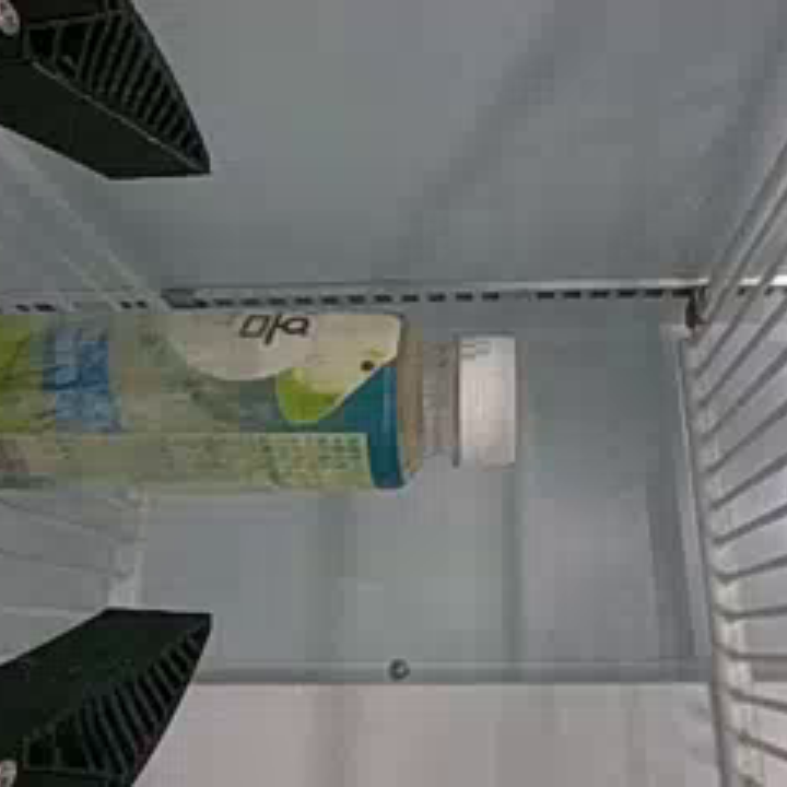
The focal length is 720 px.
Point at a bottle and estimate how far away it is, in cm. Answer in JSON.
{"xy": [227, 401], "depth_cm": 19.5}
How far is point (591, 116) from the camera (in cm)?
25.1
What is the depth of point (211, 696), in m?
0.329
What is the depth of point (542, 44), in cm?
22.1
